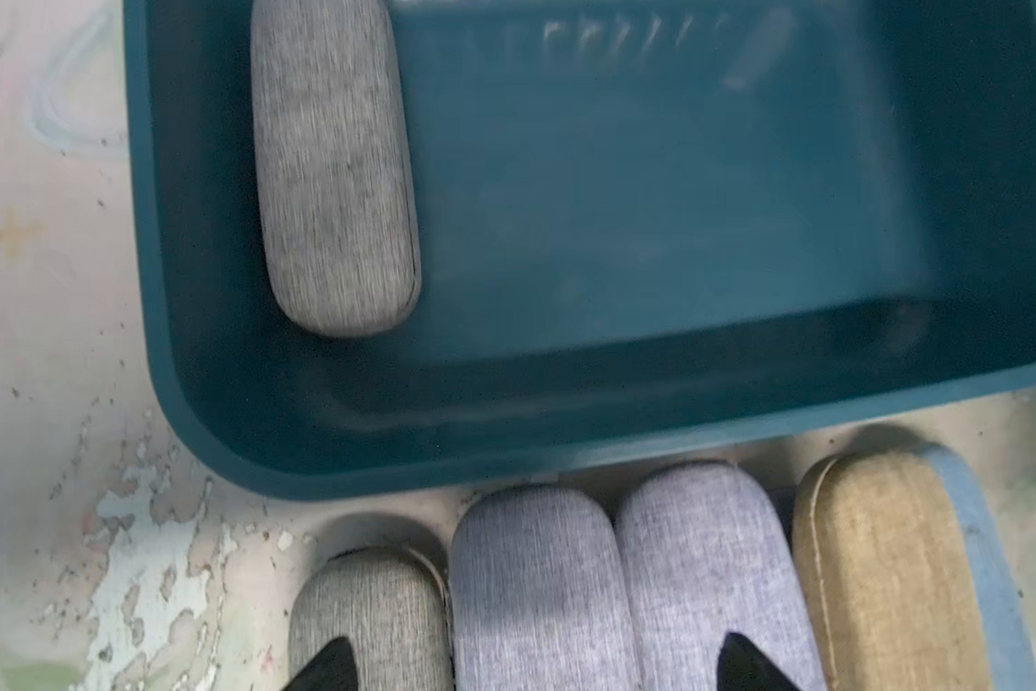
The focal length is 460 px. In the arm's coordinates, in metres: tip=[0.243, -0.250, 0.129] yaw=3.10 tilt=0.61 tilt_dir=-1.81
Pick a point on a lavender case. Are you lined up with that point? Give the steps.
Lavender case: pixel (534, 560)
Where the gripper would land, going straight down: (515, 561)
Gap right in the picture ≈ 0.006 m
Gap up in the picture ≈ 0.000 m
Picture right, in the arm's axes = (cos(yaw), sin(yaw)) = (cos(3.10), sin(3.10)) = (-0.999, 0.042)
Picture up, in the arm's axes = (-sin(yaw), cos(yaw)) = (-0.042, -0.999)
Move = gap right · picture right + gap up · picture up = 0.006 · (-0.999, 0.042) + 0.000 · (-0.042, -0.999) = (-0.006, 0.000) m
New position = tip + move = (0.243, -0.250) + (-0.006, 0.000) = (0.237, -0.250) m
Distance to move = √((-0.006)² + 0.000²) = 0.006 m
Lined up (within 0.02 m)? 0.006 < 0.02, so yes
